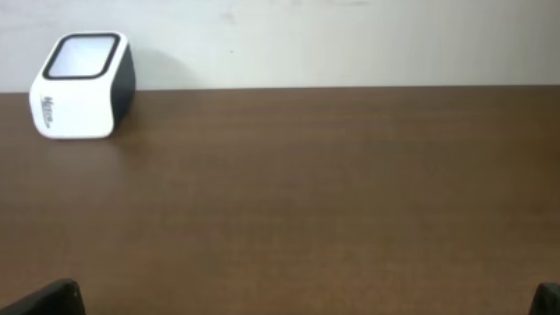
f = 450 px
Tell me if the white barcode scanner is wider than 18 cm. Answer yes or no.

no

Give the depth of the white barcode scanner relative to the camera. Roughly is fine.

approximately 49 cm

